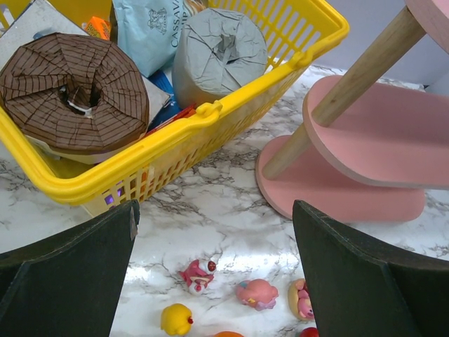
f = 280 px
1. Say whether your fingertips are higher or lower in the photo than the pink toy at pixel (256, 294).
higher
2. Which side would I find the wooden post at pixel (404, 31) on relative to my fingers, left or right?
right
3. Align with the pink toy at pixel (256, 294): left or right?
right
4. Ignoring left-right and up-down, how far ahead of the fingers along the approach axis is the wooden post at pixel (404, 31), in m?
0.165 m
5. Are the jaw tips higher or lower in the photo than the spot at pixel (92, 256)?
higher
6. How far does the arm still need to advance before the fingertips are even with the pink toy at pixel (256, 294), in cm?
3.1 cm
